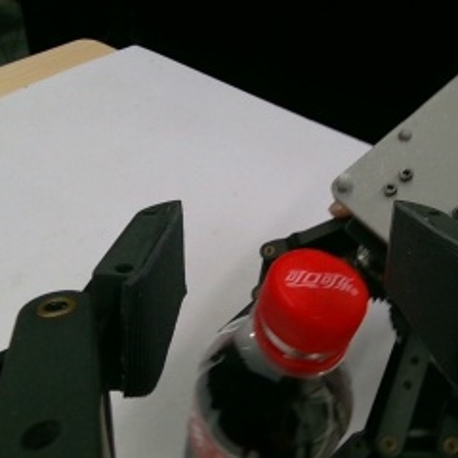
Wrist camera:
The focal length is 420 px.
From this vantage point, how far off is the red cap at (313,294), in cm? 11.9 cm.
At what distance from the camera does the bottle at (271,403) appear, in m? 0.134 m.
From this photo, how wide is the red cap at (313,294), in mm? 30 mm.
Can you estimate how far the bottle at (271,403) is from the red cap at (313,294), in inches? 1.7 in.
